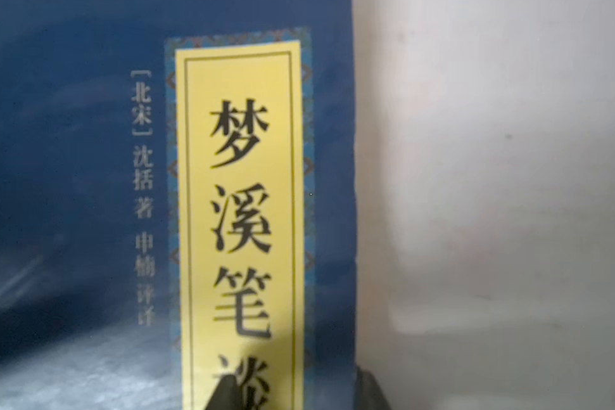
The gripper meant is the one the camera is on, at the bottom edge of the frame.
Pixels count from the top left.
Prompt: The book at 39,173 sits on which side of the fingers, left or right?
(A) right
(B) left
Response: (B)

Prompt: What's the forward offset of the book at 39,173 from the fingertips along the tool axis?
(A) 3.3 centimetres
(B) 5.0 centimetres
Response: (A)

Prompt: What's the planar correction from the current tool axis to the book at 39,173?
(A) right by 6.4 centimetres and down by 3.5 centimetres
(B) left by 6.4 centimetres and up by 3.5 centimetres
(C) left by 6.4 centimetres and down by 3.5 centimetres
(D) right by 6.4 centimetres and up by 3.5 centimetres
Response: (B)

